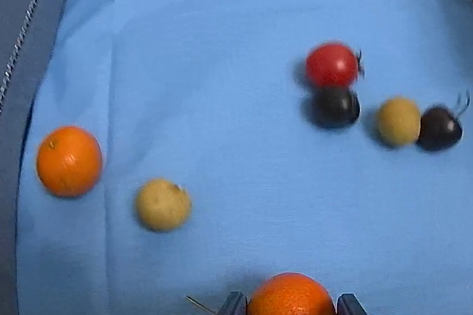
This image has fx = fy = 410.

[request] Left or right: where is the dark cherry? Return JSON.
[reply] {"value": "right"}
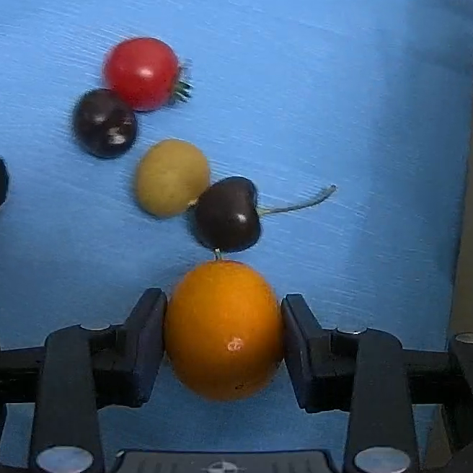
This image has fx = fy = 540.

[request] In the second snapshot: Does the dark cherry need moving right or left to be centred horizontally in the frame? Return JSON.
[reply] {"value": "right"}
